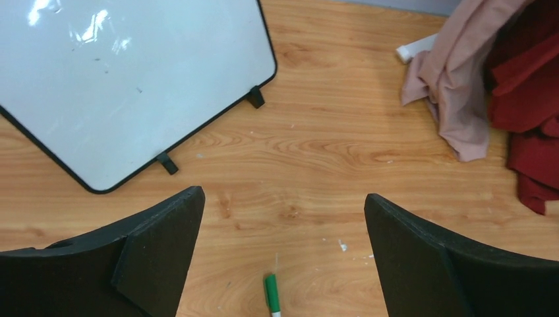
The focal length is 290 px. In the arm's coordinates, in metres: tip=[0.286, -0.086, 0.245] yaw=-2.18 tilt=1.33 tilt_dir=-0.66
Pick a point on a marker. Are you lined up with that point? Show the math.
Marker: at (270, 285)
Going straight down, the gripper lands at: (248, 255)
Gap right in the image ≈ 0.028 m
Gap up in the image ≈ -0.034 m
Image right, in the arm's axes = (cos(yaw), sin(yaw)) = (cos(-2.18), sin(-2.18)) = (-0.572, -0.820)
Image up, in the arm's axes = (-sin(yaw), cos(yaw)) = (0.820, -0.572)
Move = gap right × image right + gap up × image up = 0.028 × (-0.572, -0.820) + (-0.034) × (0.820, -0.572) = (-0.044, -0.004) m
Goal = tip + move = (0.286, -0.086) + (-0.044, -0.004) = (0.242, -0.090) m
Length of the move = √((-0.044)² + (-0.004)²) = 0.044 m
Lined up (within 0.02 m)? 0.044 ≥ 0.02, so no
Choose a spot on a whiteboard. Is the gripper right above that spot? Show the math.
Whiteboard: at (124, 70)
Going straight down, the gripper lands at: (248, 255)
Gap right in the image ≈ -0.151 m
Gap up in the image ≈ 0.163 m
Image right, in the arm's axes = (cos(yaw), sin(yaw)) = (cos(-2.18), sin(-2.18)) = (-0.572, -0.820)
Image up, in the arm's axes = (-sin(yaw), cos(yaw)) = (0.820, -0.572)
Move = gap right × image right + gap up × image up = -0.151 × (-0.572, -0.820) + 0.163 × (0.820, -0.572) = (0.220, 0.031) m
Goal = tip + move = (0.286, -0.086) + (0.220, 0.031) = (0.506, -0.055) m
Length of the move = √(0.220² + 0.031²) = 0.222 m
Lined up (within 0.02 m)? 0.222 ≥ 0.02, so no
